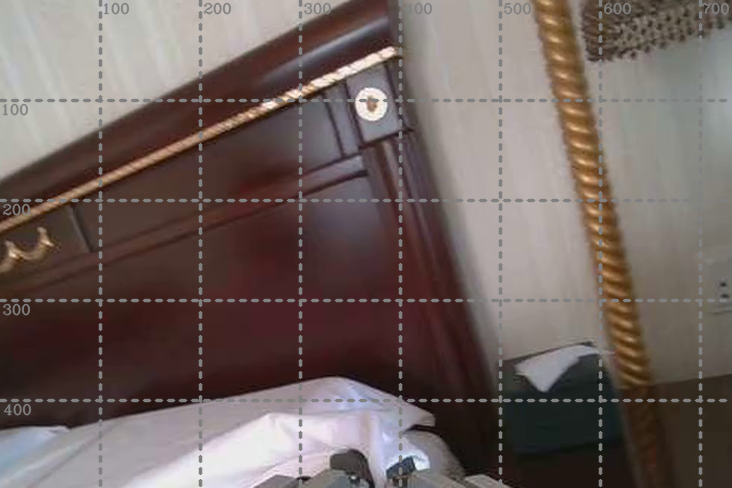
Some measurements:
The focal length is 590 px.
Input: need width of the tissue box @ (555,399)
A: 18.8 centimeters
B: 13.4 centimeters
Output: B
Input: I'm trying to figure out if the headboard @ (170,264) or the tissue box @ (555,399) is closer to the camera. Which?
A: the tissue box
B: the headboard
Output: A
